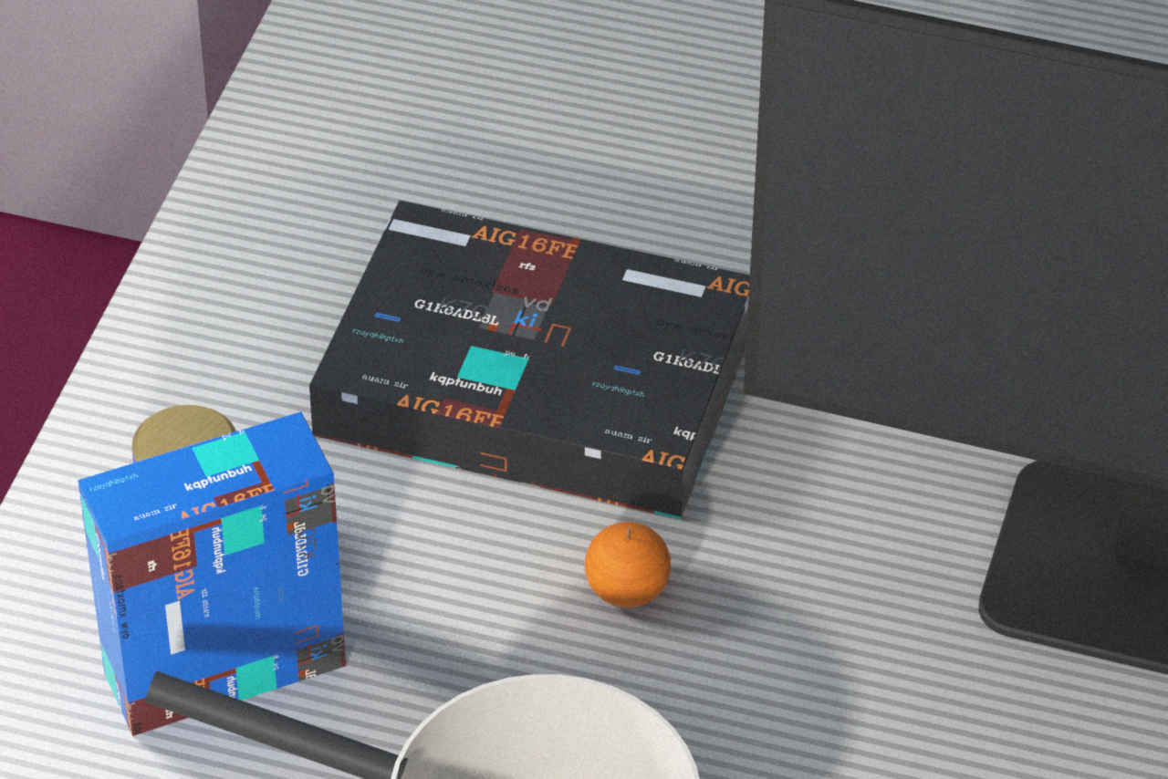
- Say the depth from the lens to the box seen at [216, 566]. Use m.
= 2.47
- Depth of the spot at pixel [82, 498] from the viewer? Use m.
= 2.45
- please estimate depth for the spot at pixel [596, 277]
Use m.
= 2.79
